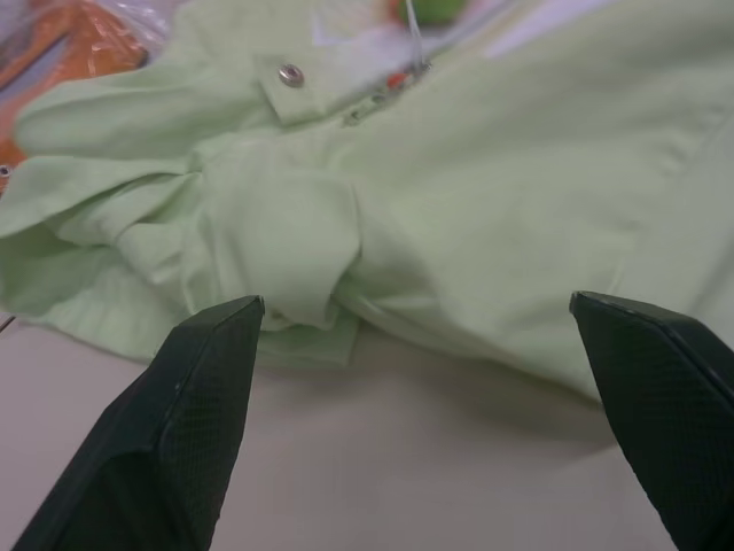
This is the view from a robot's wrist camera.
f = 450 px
[INFO] farther from viewpoint the spot at x=23, y=317 vs the spot at x=310, y=180: spot at x=23, y=317
[INFO] camera-to-spot at x=181, y=447 distance (millimeters): 61
[INFO] nearer the camera, the spot at x=107, y=70 or the spot at x=322, y=144: spot at x=322, y=144
[INFO] depth diff the spot at x=474, y=23 - the spot at x=287, y=249 (millimeters): 95
[INFO] range the spot at x=310, y=180 to the spot at x=181, y=447 (millimeters): 113
